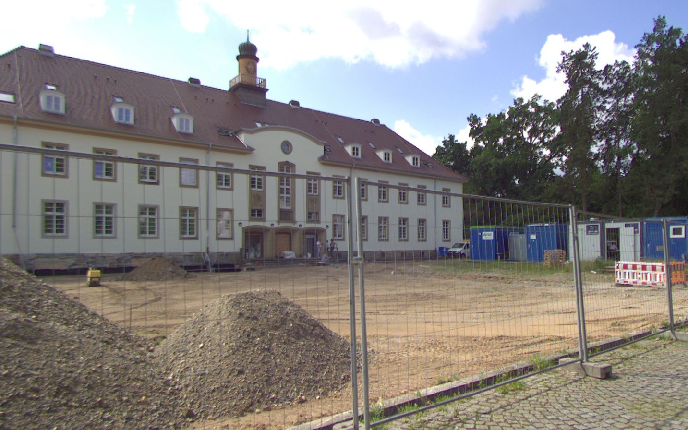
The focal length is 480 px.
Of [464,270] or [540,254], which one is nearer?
[464,270]

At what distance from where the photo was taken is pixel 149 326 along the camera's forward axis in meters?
11.9

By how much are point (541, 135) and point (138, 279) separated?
200 ft

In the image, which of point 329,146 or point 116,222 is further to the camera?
point 329,146

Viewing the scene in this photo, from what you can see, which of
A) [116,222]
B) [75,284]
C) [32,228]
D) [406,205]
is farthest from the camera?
[406,205]

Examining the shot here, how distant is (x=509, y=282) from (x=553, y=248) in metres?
11.3

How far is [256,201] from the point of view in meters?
41.6

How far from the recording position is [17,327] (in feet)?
15.9

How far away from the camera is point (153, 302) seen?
57.0 ft

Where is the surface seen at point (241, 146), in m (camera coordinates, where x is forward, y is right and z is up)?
(40.40, -8.43, 5.43)

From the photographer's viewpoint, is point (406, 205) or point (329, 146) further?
point (406, 205)

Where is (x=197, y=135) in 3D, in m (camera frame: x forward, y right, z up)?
(39.55, -11.82, 6.17)

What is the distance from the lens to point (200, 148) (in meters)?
39.0

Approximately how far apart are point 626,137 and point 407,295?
4679 cm

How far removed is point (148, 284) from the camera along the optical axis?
24526mm

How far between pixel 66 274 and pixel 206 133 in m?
14.8

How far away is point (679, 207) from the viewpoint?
50.4 metres

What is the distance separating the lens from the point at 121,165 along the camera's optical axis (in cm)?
3547

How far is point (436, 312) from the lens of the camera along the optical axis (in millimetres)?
14061

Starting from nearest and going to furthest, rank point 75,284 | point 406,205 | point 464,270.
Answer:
point 75,284 < point 464,270 < point 406,205

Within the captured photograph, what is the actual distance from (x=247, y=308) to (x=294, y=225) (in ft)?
122

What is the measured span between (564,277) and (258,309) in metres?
22.2

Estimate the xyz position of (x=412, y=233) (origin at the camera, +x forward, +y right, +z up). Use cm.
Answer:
(5296, 770, -204)
